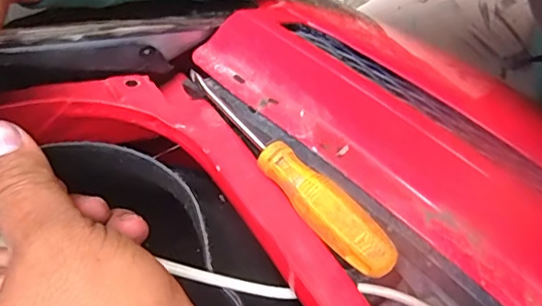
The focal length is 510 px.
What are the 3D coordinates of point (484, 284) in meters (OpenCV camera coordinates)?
(0.105, 0.065, 0.252)

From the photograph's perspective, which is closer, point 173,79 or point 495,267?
point 495,267

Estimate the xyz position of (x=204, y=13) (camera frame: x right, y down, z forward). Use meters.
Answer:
(-0.044, -0.091, 0.336)

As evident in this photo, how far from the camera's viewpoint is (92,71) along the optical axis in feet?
1.034

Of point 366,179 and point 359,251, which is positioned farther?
point 366,179

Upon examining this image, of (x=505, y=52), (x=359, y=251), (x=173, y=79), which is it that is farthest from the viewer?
(x=505, y=52)

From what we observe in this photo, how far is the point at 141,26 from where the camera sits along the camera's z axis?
0.315m

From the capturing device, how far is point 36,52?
0.968 ft

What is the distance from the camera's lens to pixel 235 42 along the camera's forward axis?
0.338 metres

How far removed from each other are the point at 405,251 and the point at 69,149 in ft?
0.621

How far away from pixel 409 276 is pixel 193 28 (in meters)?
0.201

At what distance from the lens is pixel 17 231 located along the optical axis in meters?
0.168

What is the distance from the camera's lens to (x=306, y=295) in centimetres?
25.4

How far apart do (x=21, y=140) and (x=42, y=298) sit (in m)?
0.070

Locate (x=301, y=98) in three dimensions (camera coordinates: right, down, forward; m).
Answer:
(0.019, -0.033, 0.315)

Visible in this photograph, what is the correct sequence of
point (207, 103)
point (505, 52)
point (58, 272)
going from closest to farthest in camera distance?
point (58, 272), point (207, 103), point (505, 52)

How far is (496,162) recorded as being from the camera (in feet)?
0.961

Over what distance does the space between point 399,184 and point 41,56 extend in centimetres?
21.6

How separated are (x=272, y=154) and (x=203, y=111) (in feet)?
0.208

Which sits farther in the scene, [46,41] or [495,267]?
[46,41]

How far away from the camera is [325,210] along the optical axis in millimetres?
261

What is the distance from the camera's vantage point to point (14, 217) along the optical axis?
0.172m
